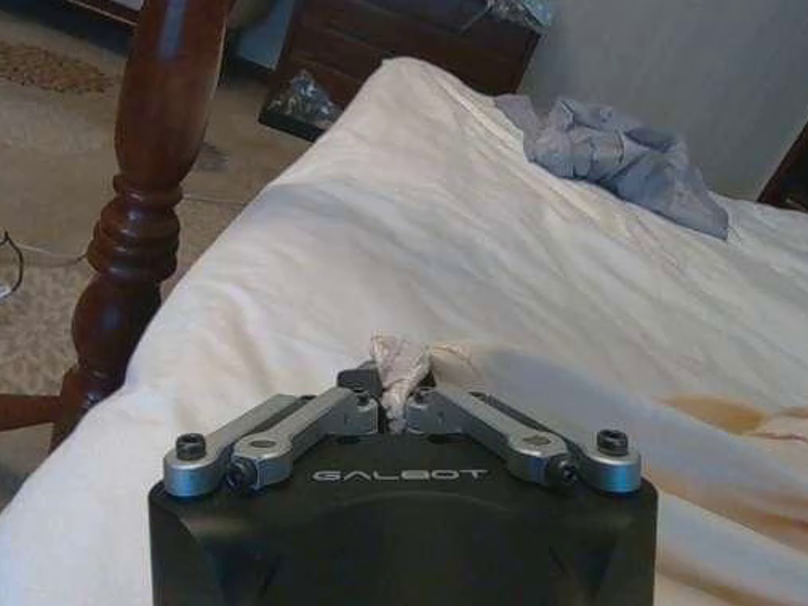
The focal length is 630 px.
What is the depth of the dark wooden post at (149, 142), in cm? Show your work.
Real size ≈ 8.4 cm
Opposite edges: (118, 136), (198, 153)
Apparent size = √((198 - 118)² + (153 - 136)²) = 82 px
Depth = focal length × real size / apparent size = 630 × 8.4 / 82 = 64.5 cm
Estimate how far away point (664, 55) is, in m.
3.359
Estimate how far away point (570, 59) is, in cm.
343.2
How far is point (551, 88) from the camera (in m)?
3.493
